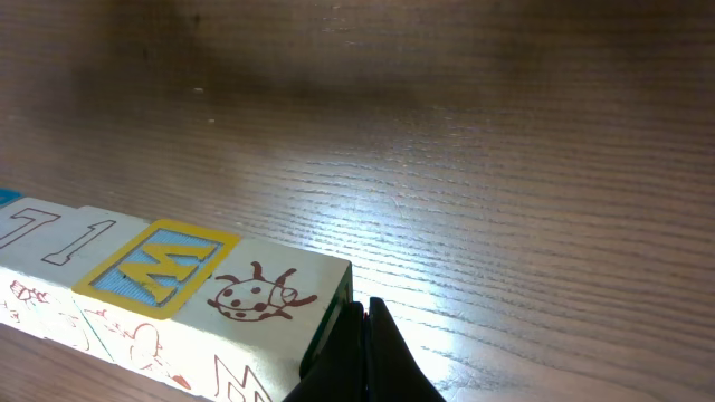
Which of the spot at pixel (257, 22) and the spot at pixel (274, 381) is at the front, depth-wise? Reply in plain English.
Of the spot at pixel (257, 22) and the spot at pixel (274, 381), the one in front from the camera's view is the spot at pixel (274, 381).

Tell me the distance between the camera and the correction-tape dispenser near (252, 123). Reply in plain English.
I don't see a correction-tape dispenser.

Can you see the blocks? Answer yes or no.
Yes.

Need the camera-distance difference: the spot at pixel (159, 59) minus the spot at pixel (35, 283). Reply in plain English.
Relative to the camera, the spot at pixel (159, 59) is deeper than the spot at pixel (35, 283) by 9.4 cm.

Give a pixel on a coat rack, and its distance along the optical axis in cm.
I can't find the coat rack in this picture.

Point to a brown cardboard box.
The camera can't see the brown cardboard box from here.

